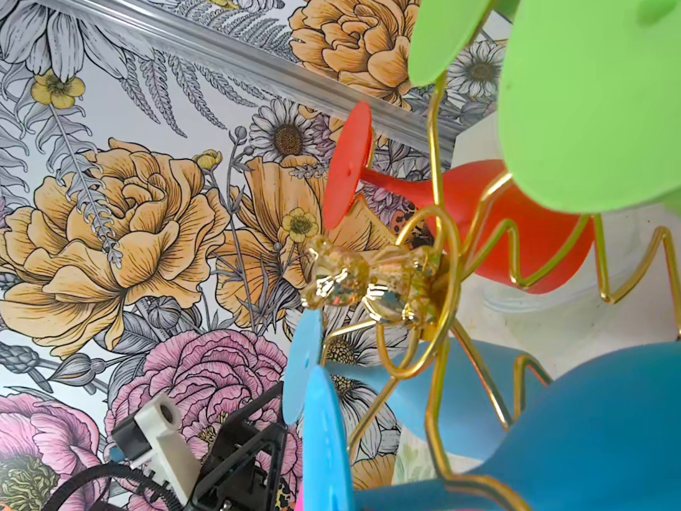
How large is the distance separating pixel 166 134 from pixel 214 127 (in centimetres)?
7.7

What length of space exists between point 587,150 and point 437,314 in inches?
3.42

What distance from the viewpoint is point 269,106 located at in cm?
77.3

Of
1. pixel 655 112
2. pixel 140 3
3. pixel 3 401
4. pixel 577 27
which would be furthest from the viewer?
pixel 140 3

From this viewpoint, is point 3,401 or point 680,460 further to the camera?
point 3,401

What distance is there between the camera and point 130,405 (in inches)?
26.20

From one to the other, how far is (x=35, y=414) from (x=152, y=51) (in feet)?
1.850

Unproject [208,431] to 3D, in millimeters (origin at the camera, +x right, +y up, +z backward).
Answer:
(-225, -281, -695)

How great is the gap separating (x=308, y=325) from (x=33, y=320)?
1.901ft

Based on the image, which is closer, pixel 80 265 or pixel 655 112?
pixel 655 112

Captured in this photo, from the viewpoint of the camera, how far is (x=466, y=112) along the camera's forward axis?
0.774 metres

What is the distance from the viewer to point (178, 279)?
2.304 ft

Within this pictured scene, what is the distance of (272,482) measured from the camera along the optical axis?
32.0 cm

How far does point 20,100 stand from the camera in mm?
662

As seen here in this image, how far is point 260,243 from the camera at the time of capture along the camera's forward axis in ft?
2.453

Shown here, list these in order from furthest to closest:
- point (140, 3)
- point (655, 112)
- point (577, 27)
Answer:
point (140, 3) > point (577, 27) > point (655, 112)

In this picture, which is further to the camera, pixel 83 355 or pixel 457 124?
pixel 457 124

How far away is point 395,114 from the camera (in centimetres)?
81.5

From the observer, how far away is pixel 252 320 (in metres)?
0.732

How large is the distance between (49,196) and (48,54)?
202mm

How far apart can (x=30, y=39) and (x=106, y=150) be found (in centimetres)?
17.8

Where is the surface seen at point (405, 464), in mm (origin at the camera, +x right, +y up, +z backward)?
(113, -340, -691)

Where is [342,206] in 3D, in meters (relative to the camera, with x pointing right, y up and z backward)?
(0.002, 0.026, -0.254)
